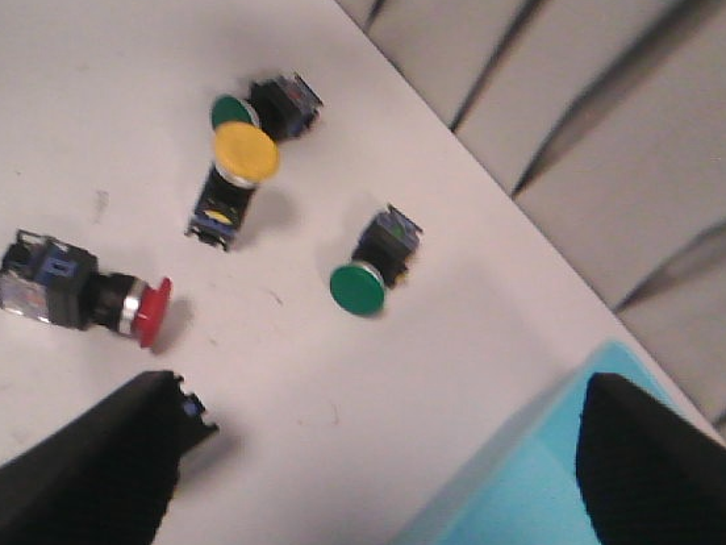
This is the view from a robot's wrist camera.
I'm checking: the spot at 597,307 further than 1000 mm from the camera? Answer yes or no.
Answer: no
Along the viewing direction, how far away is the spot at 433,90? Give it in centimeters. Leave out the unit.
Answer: 58.5
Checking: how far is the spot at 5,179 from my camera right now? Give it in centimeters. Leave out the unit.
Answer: 38.2
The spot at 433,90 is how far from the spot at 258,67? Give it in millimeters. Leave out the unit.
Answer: 161
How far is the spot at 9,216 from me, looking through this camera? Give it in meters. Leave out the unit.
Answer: 0.373
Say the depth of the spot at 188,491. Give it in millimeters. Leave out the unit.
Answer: 341
